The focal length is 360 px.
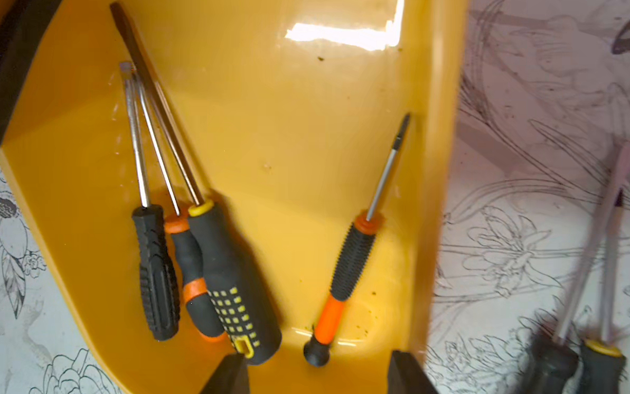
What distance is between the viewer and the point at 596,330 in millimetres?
190

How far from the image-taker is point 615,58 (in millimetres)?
180

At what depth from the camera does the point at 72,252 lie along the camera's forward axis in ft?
0.57

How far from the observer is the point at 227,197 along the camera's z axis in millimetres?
196

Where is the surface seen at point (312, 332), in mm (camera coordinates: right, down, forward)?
(-1, 72, 211)

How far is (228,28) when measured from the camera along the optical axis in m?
0.15

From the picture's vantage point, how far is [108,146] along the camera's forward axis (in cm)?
17.7

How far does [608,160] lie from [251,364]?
0.713 feet

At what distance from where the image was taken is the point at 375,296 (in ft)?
0.64

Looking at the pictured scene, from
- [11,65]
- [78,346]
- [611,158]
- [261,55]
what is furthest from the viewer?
[78,346]

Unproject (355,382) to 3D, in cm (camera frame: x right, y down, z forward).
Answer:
(2.2, 9.2, 19.8)

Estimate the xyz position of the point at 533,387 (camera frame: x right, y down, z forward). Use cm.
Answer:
(11.0, 8.9, 18.5)

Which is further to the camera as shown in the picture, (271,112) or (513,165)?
(513,165)

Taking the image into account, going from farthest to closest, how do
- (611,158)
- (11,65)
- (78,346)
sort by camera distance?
(78,346), (611,158), (11,65)

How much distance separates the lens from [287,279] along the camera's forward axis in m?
0.21

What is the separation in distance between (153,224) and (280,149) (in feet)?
0.26

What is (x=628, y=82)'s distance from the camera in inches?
7.04

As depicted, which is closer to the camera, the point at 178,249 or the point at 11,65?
the point at 11,65

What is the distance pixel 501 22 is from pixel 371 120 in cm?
10.5

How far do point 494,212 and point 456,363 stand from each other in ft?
0.27

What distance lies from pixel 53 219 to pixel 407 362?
161mm

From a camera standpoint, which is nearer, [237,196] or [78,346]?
[237,196]

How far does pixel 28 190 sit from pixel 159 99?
0.07 meters
